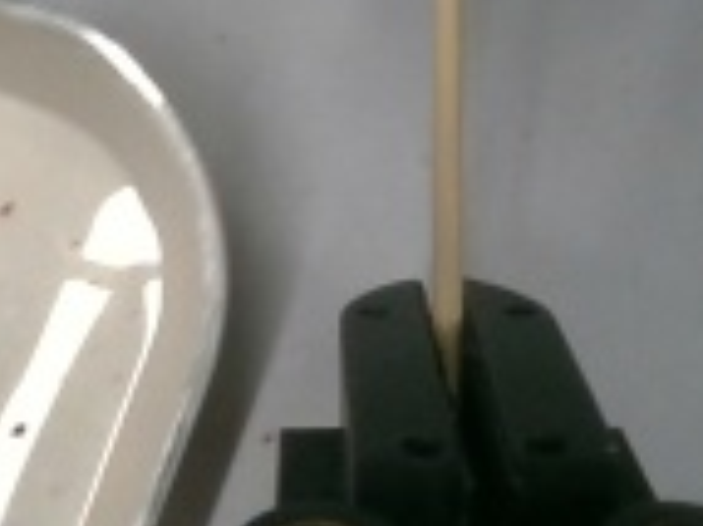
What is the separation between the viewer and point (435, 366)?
8.5cm

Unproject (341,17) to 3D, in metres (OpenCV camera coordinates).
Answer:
(-0.001, -0.029, 0.129)

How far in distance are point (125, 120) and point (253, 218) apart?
2.0 centimetres

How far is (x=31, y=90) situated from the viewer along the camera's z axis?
123 mm

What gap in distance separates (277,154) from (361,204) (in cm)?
1.2

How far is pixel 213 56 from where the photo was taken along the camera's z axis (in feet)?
0.422

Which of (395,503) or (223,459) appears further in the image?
(223,459)

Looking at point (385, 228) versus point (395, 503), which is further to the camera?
point (385, 228)

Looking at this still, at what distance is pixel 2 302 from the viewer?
0.406ft

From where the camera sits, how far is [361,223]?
128 millimetres

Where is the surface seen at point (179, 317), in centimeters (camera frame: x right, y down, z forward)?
(-2.0, 0.6, 12.2)

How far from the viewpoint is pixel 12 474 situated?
0.123 m

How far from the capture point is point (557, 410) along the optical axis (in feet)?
0.252

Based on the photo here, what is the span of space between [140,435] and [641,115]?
7.0 centimetres

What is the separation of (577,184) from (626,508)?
0.065 m

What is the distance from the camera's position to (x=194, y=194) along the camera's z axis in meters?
0.109

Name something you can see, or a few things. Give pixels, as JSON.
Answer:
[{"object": "wooden skewer", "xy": [449, 17]}]
